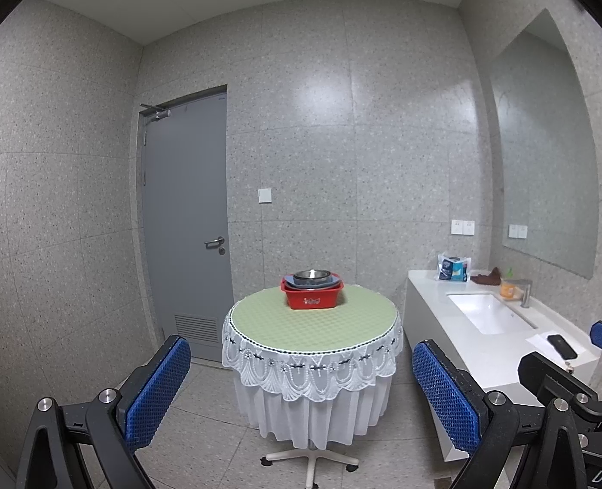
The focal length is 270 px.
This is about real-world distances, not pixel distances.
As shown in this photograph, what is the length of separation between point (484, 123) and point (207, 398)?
245.9cm

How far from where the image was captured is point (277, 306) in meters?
0.92

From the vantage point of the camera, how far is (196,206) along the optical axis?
1772mm

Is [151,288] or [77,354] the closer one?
[77,354]

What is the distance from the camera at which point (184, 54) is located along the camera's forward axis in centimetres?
157.0

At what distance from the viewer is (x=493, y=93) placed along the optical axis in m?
1.10

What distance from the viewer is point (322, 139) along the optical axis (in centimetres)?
150.9

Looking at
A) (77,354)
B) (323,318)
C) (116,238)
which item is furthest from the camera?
(116,238)

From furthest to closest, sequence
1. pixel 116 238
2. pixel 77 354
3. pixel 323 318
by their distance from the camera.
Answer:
pixel 116 238 > pixel 77 354 > pixel 323 318

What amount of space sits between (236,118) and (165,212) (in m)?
0.88

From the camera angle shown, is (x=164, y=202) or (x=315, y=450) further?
(x=164, y=202)

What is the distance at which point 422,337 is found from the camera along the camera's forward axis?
1087 millimetres

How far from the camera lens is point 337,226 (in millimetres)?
1578

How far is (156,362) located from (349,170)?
1.54 metres

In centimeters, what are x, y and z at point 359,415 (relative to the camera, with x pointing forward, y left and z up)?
(66.0, -17.4, -49.8)

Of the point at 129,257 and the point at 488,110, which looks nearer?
the point at 488,110

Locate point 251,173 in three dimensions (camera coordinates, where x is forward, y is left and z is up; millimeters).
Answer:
(1626, 310, 444)

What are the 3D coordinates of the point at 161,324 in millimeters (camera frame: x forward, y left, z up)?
(2027, 1203, -676)

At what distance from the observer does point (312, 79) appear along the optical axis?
4.756ft

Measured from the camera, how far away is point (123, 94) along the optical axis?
1584mm

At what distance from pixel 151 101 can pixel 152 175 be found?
633 mm

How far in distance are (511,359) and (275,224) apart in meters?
1.42

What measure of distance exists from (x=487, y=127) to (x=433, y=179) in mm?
558
